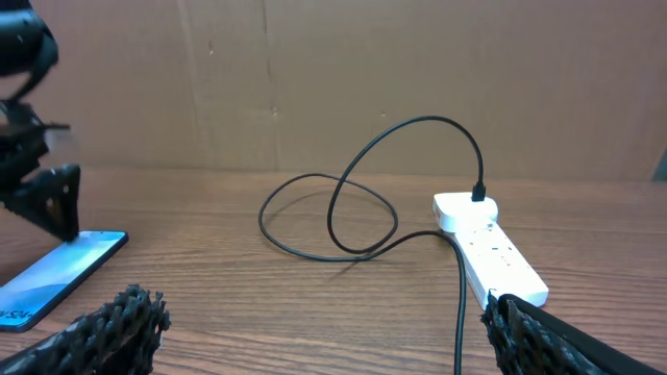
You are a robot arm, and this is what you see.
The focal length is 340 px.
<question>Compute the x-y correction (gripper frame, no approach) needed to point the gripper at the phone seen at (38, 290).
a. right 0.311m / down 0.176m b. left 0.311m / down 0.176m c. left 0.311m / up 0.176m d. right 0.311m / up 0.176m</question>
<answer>b.</answer>
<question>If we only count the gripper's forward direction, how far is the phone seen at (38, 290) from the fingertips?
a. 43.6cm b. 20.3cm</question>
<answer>b.</answer>
